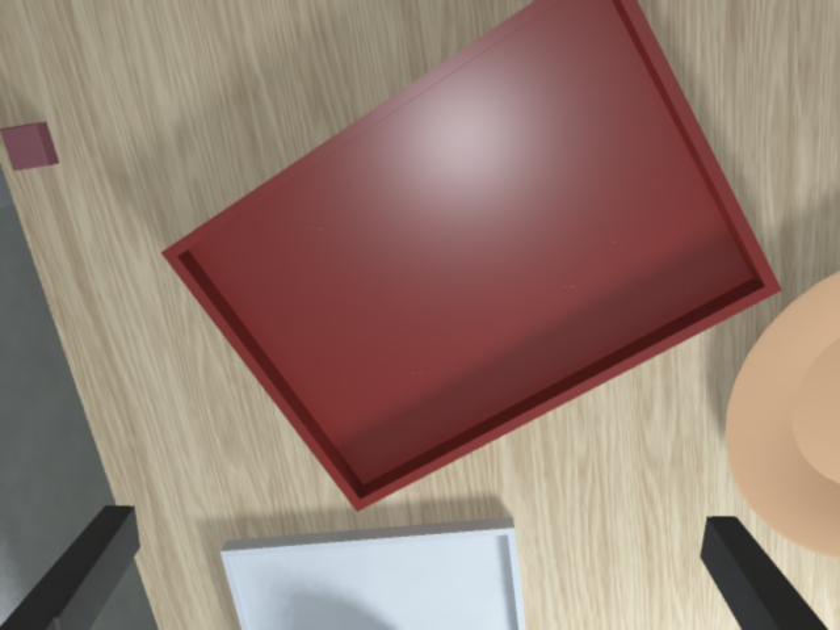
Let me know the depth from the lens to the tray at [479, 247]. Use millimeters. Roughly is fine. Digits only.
407

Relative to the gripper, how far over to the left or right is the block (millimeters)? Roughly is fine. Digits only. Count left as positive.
224

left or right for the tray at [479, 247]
right

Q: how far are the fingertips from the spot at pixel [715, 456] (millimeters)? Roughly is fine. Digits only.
371

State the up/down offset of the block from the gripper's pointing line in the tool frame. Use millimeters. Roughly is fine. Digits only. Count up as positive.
46

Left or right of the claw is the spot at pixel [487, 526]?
right

